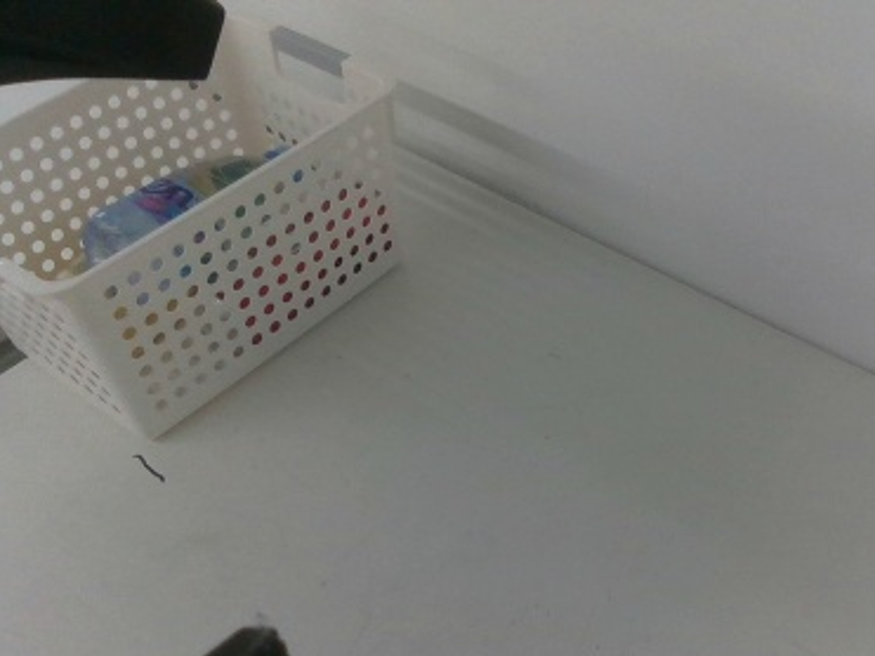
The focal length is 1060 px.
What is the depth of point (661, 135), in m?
0.71
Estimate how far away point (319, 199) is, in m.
0.69
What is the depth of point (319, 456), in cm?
67.6
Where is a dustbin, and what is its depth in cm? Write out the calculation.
Location: (234, 260)
Endpoints: (3, 327), (363, 68)
Size in the image = sqrt((363 - 3)^2 + (327 - 68)^2) = 443 px
Physical size ≈ 28.3 cm
Distance = focal length * physical size / size in the image = 1060 * 28.3 / 443 = 67.7 cm
